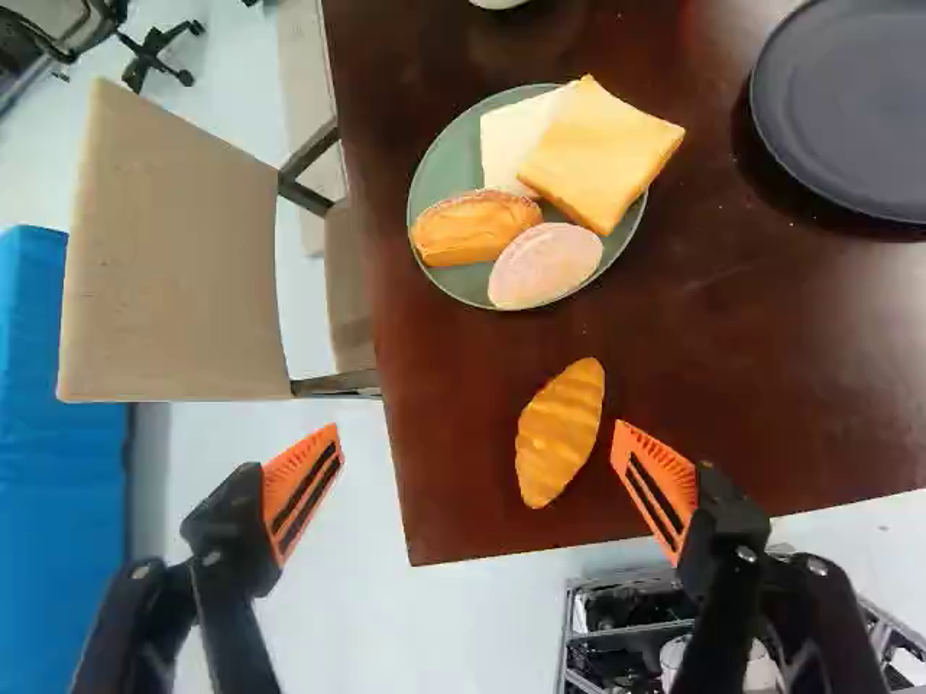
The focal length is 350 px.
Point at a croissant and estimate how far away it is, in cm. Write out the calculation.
Pixel: (560, 434)
Endpoints: (545, 506), (568, 365)
Span in pixels = sqrt((568 - 545)**2 + (506 - 365)**2) = 143 px
Real span ~ 12.8 cm
Distance = focal length * real span / span in pixels = 350 * 12.8 / 143 = 31.3 cm
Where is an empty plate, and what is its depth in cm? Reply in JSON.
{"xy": [854, 109], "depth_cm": 28.9}
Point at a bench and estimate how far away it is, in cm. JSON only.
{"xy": [709, 362], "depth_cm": 30.3}
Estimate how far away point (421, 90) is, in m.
0.45
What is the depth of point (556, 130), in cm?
33.3
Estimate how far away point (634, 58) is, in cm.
36.4
